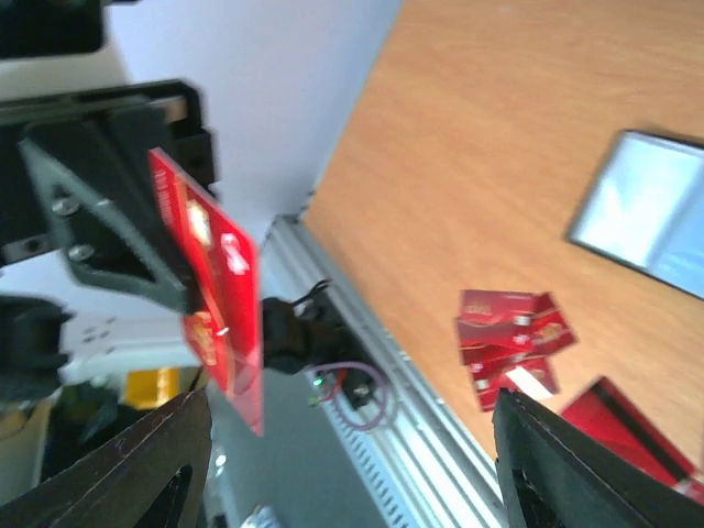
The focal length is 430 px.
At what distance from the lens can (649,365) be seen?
1.082 ft

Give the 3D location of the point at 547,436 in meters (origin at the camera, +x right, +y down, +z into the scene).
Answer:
(0.033, 0.029, 0.072)

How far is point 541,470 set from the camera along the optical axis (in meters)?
0.074

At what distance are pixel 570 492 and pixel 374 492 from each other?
0.529 m

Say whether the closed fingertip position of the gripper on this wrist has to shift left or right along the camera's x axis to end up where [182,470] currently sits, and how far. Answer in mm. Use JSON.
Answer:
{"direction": "left", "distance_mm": 33}

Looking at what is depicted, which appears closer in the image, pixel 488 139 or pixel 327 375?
pixel 488 139

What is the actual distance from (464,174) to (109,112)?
1.346ft

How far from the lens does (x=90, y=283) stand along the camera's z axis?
16.7 centimetres

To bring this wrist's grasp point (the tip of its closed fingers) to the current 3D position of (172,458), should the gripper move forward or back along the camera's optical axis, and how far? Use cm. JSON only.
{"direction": "back", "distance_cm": 1.7}

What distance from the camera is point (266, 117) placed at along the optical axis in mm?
717

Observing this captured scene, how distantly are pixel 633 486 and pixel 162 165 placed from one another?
0.405 feet

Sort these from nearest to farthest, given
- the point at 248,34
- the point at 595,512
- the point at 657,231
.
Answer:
the point at 595,512 → the point at 657,231 → the point at 248,34

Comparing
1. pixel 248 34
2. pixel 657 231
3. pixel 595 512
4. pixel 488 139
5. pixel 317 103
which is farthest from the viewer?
pixel 317 103

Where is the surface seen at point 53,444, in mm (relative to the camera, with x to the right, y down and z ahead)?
(-685, 426, 991)

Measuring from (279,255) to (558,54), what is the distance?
541 millimetres

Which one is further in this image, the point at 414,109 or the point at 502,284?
the point at 414,109

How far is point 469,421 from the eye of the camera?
446mm

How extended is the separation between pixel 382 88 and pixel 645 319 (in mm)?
466

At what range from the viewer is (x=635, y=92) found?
36.6 centimetres

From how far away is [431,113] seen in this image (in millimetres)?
555

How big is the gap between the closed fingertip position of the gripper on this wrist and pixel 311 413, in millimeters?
596

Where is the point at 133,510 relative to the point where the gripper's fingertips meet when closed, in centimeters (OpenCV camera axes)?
(-3.4, 0.5, -2.9)

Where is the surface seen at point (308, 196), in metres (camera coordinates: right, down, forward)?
(-0.072, -0.116, 0.780)

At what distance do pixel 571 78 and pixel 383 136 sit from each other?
268 millimetres

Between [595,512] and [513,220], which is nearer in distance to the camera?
[595,512]

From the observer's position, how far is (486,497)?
418mm

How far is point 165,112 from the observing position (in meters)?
0.162
